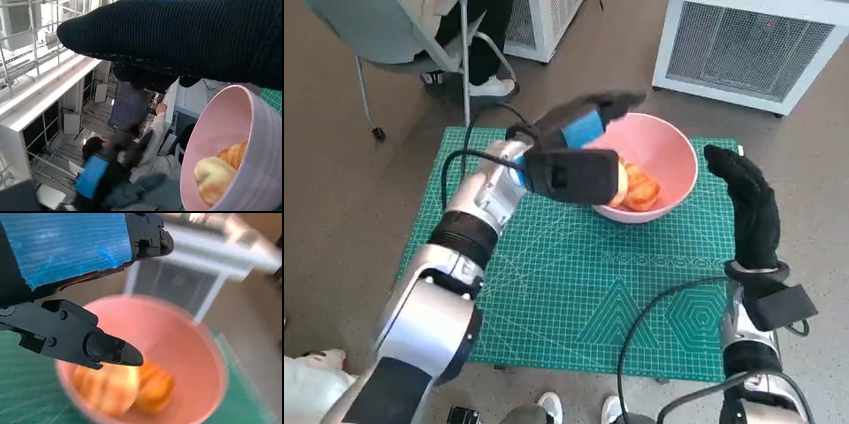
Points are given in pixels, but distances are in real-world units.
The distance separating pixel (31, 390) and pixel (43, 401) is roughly 2.3 cm.
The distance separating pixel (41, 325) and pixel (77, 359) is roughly 2.4 cm.
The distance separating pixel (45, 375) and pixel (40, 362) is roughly 2.5 cm.
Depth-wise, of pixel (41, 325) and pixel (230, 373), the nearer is pixel (41, 325).
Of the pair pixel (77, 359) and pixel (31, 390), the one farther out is pixel (31, 390).
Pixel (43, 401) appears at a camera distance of 24.5 cm.
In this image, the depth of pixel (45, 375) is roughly 27.2 cm.
